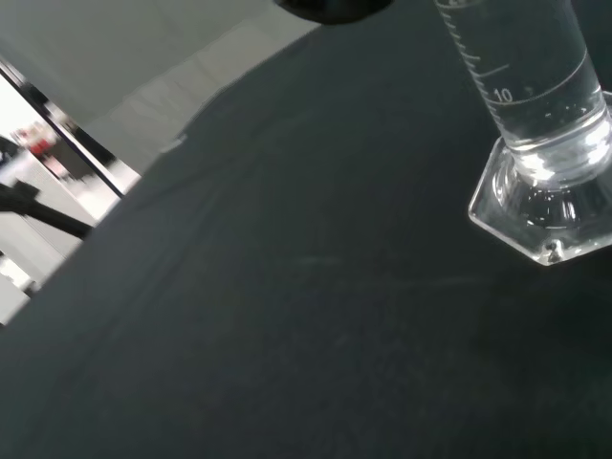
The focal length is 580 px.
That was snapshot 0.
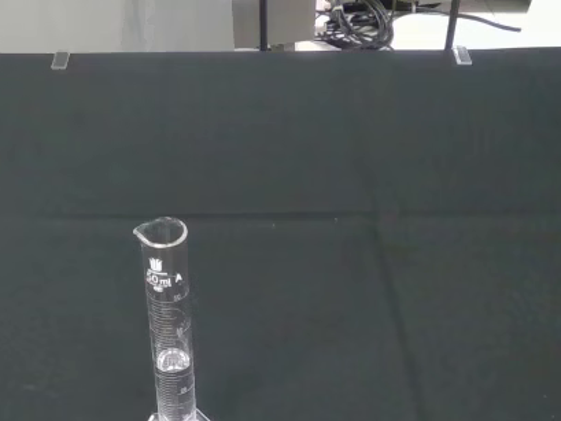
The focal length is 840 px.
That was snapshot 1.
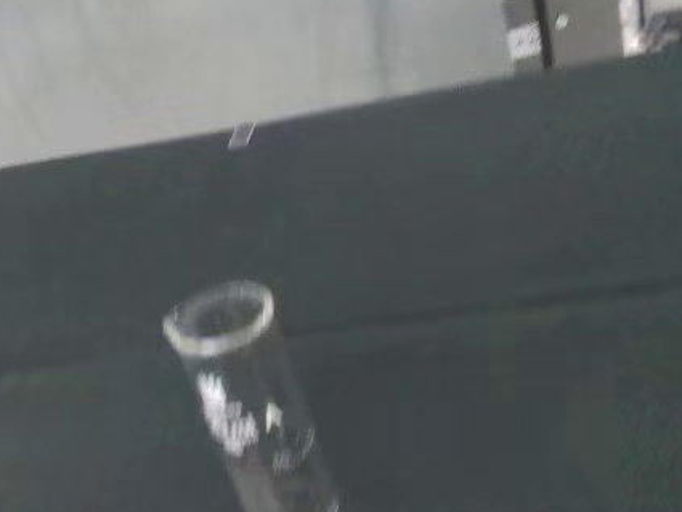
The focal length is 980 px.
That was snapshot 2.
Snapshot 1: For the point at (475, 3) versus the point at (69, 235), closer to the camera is the point at (69, 235).
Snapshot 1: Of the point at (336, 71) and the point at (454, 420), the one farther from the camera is the point at (336, 71).
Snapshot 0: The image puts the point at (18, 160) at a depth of 242.2 cm.
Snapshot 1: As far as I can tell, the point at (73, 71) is 101.8 cm from the camera.
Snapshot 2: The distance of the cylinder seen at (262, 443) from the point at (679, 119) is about 53.7 cm.
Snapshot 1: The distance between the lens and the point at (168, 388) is 53.8 cm.
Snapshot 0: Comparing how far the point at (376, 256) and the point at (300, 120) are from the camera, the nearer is the point at (376, 256).
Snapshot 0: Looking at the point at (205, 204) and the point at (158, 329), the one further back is the point at (205, 204).
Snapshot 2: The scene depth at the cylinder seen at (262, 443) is 25.6 cm.
